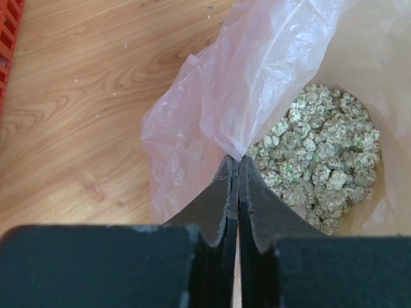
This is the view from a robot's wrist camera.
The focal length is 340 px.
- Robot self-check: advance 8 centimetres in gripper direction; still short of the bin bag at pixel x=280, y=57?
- nope
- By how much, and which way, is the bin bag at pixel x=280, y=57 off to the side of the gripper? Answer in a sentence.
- The lateral move that lines the hand up with the bin bag at pixel x=280, y=57 is 0.7 inches to the right.
